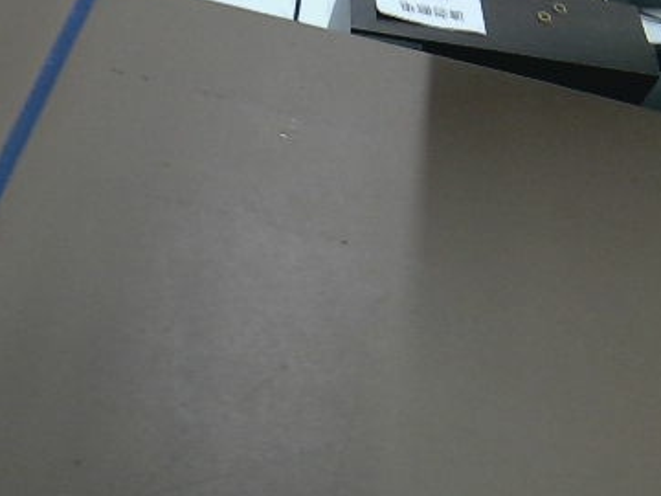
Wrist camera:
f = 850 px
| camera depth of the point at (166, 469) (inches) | 13.5 |
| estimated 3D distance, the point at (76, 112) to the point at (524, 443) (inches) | 10.9 |
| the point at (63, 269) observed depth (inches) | 15.1 |
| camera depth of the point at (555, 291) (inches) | 17.5 |
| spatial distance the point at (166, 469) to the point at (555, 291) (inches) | 8.7 |
